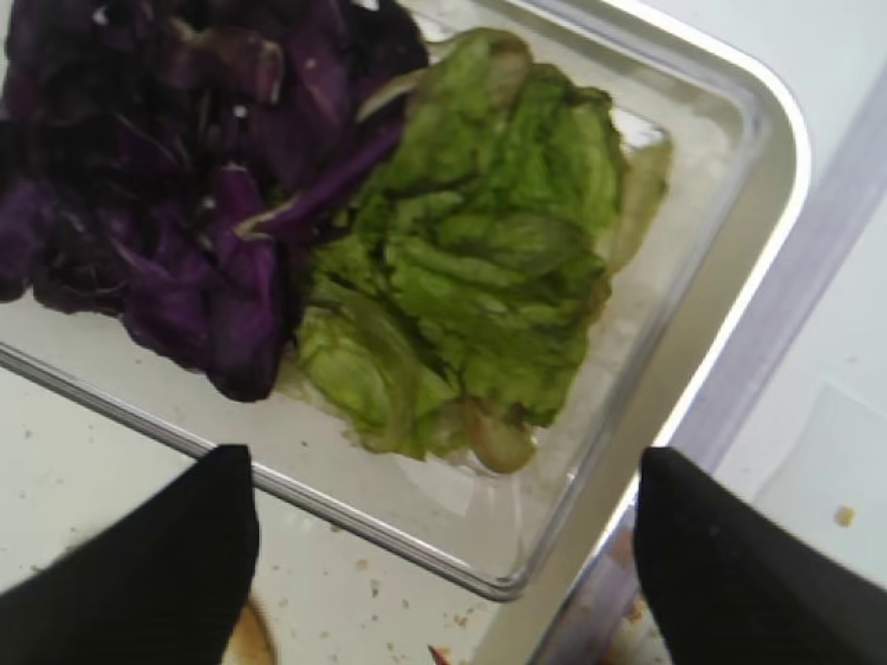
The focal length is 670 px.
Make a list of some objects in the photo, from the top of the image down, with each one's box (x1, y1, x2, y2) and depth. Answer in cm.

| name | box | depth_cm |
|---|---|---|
| clear plastic tray | [0, 0, 768, 600] | 22.5 |
| purple cabbage | [0, 0, 427, 402] | 18.2 |
| green lettuce | [298, 29, 626, 472] | 17.0 |

